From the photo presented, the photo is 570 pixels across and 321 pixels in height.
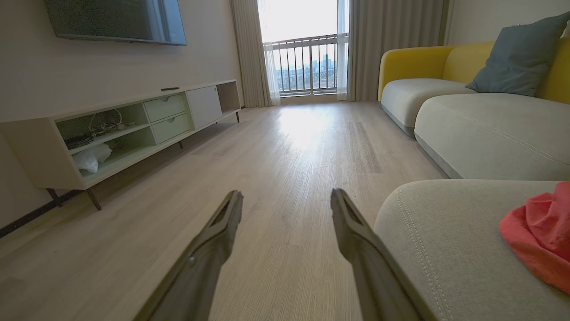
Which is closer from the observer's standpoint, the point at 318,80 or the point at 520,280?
the point at 520,280

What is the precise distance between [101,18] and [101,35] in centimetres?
11.0

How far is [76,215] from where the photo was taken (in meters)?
1.13

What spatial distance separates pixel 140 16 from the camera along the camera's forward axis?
1605mm

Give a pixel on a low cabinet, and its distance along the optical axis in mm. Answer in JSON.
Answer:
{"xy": [129, 129], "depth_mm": 1279}

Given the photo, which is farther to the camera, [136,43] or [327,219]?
[136,43]

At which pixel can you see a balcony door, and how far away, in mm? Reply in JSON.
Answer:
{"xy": [307, 58], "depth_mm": 3465}

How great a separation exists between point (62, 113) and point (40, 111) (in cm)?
35.2

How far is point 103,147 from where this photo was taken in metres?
1.21

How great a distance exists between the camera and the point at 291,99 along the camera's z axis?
3632 mm

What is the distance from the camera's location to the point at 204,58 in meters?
2.57

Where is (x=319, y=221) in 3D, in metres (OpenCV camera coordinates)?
(0.145, 0.249, 0.907)

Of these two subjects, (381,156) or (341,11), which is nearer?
(381,156)

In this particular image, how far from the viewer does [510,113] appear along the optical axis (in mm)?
825

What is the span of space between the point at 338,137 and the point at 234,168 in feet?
3.00

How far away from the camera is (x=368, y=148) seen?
5.226 feet

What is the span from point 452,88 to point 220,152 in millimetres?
1790

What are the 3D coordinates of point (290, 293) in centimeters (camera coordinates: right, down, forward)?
(1.6, 37.8, 62.9)

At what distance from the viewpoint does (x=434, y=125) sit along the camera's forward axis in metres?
1.22
